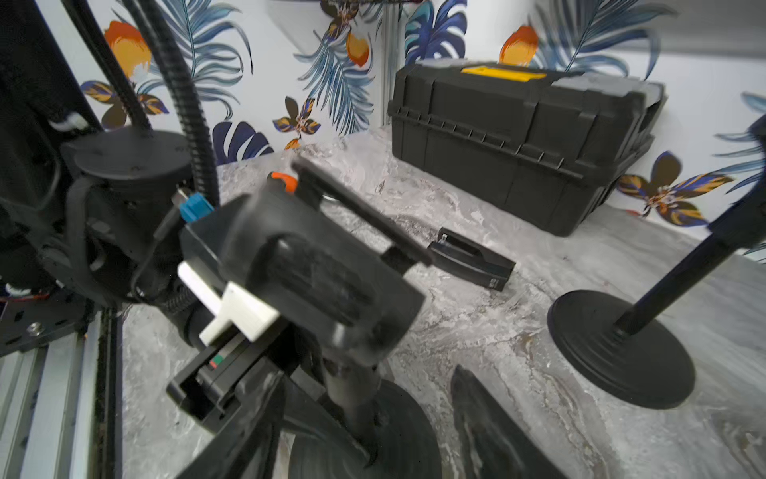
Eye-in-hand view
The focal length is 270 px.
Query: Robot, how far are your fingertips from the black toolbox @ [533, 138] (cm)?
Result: It's 41.1 cm.
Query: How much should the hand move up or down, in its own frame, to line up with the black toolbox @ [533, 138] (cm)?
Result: Move the gripper 3.1 cm up.
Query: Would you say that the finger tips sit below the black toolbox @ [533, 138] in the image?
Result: Yes.
